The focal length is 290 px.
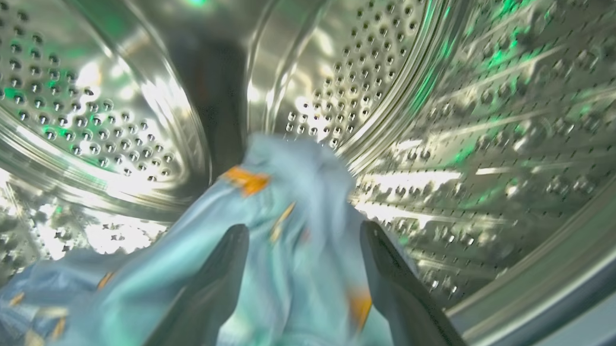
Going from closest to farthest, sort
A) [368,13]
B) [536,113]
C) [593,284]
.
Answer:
1. [593,284]
2. [536,113]
3. [368,13]

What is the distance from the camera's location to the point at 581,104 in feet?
0.63

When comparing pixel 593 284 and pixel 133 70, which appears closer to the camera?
pixel 593 284

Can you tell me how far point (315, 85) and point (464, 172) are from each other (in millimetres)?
171

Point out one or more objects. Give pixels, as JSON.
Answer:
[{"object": "clothes", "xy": [295, 198]}]

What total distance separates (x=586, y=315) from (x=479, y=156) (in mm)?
171

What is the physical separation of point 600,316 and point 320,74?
27.9 centimetres

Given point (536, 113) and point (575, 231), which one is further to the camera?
point (536, 113)

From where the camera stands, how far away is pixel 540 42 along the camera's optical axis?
217 millimetres

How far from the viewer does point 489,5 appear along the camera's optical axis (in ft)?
0.84

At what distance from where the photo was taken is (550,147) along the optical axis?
206 millimetres

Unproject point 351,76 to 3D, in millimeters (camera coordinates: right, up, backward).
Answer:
(48, 105, -321)

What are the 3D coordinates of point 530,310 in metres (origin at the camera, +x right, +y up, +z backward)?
(0.092, -0.057, -0.115)

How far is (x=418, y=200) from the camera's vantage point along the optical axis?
28.3cm

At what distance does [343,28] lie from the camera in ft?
0.94

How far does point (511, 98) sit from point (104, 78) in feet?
1.16

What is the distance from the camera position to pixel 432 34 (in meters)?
0.30

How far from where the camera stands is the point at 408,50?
1.016ft
